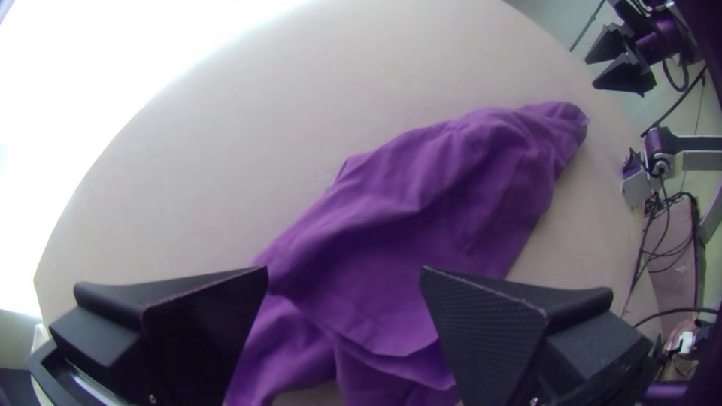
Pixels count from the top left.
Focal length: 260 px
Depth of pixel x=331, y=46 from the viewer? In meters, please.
0.307 m
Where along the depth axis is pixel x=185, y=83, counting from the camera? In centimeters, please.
29.7 cm
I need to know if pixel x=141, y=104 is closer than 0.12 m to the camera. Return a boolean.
false
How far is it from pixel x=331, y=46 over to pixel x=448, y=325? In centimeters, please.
35.2 cm
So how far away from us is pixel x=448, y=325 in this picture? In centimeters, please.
8.2 cm
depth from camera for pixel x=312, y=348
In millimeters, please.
166 mm
